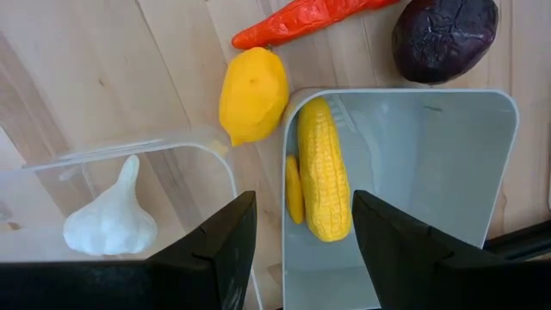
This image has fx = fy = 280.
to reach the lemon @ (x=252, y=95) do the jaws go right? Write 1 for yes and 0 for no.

0

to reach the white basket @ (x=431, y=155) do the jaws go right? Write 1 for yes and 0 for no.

1

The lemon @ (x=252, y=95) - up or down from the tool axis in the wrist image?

up

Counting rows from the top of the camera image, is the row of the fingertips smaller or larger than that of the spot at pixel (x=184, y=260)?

smaller

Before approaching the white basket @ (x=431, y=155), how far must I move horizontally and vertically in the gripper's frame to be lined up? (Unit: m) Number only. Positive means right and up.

0.116, -0.023

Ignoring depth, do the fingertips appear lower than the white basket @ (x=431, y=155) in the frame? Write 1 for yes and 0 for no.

1

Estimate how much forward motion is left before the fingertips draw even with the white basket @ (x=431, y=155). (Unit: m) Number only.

0.118

